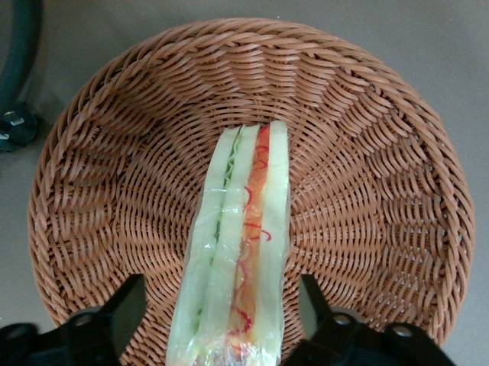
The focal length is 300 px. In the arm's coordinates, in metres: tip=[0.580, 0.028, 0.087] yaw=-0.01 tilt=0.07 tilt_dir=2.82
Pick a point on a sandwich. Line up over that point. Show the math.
Sandwich: at (241, 244)
Spot straight below the gripper: (224, 281)
Error right in the picture ≈ 0.011 m
Error up in the picture ≈ 0.025 m
Picture right, in the arm's axes = (cos(yaw), sin(yaw)) = (cos(-0.01), sin(-0.01)) = (1.000, -0.010)
Picture up, in the arm's axes = (-sin(yaw), cos(yaw)) = (0.010, 1.000)
Move = error right × picture right + error up × picture up = 0.011 × (1.000, -0.010) + 0.025 × (0.010, 1.000) = (0.011, 0.025) m
Target = tip + move = (0.580, 0.028) + (0.011, 0.025) = (0.591, 0.053) m
Distance to move = √(0.011² + 0.025²) = 0.027 m
Lined up already (within 0.02 m)? 0.027 ≥ 0.02, so no
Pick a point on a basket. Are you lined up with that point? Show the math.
Basket: at (367, 152)
Spot straight below the gripper: (224, 281)
Error right in the picture ≈ 0.097 m
Error up in the picture ≈ 0.068 m
Picture right, in the arm's axes = (cos(yaw), sin(yaw)) = (cos(-0.01), sin(-0.01)) = (1.000, -0.010)
Picture up, in the arm's axes = (-sin(yaw), cos(yaw)) = (0.010, 1.000)
Move = error right × picture right + error up × picture up = 0.097 × (1.000, -0.010) + 0.068 × (0.010, 1.000) = (0.098, 0.067) m
Target = tip + move = (0.580, 0.028) + (0.098, 0.067) = (0.678, 0.095) m
Distance to move = √(0.098² + 0.067²) = 0.119 m
Lined up (within 0.02 m)? 0.119 ≥ 0.02, so no
